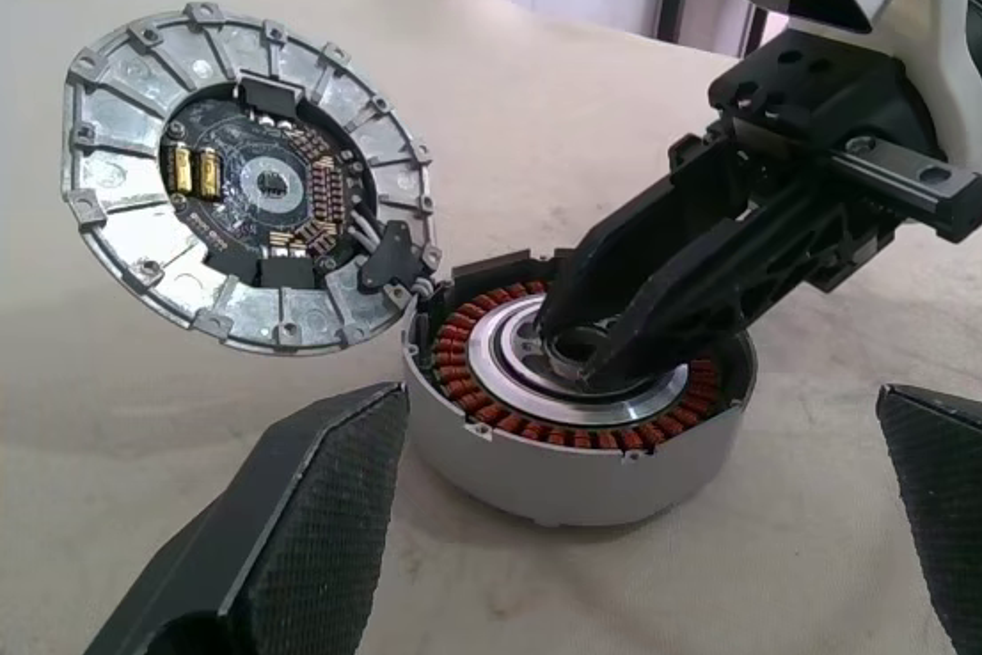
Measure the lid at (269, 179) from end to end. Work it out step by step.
Real size ≈ 8.2 cm
Opposite edges: (63, 179), (427, 179)
Apparent size = 427 - 63 = 364 px
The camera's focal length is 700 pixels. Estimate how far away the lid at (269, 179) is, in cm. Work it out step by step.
Distance from the camera = focal length · real size / apparent size = 700 · 8.2 / 364 = 15.8 cm
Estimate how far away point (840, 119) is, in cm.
15.3
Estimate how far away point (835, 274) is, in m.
0.18
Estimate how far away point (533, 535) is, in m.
0.16
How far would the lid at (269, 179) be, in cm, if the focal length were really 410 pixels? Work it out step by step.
Distance from the camera = focal length · real size / apparent size = 410 · 8.2 / 364 = 9.2 cm
